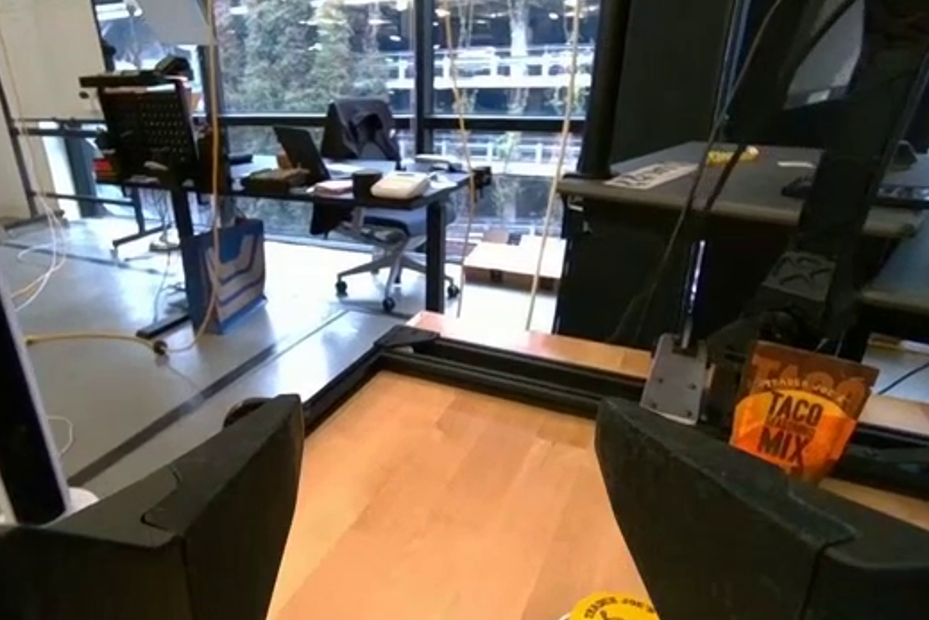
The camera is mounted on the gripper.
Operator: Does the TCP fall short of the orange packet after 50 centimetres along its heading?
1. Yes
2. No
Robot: 2
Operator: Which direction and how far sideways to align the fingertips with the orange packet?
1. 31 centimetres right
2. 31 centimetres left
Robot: 1
